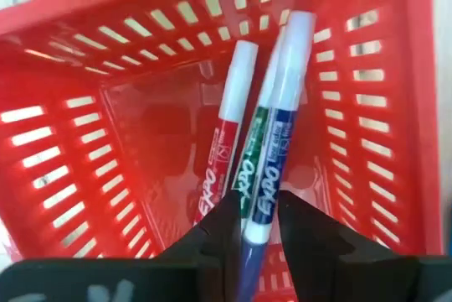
alignment offset from the gripper's centerline to the white-barrelled marker at pixel (275, 126) = 0.6 centimetres right, then 2.9 centimetres up.
Image vertical correction to aim the gripper at the red basket at pixel (64, 151) = Up.
L/R of the red basket at pixel (64, 151) w.r.t. gripper = Left.
the white-barrelled marker at pixel (275, 126) range from camera = 10.3 centimetres.
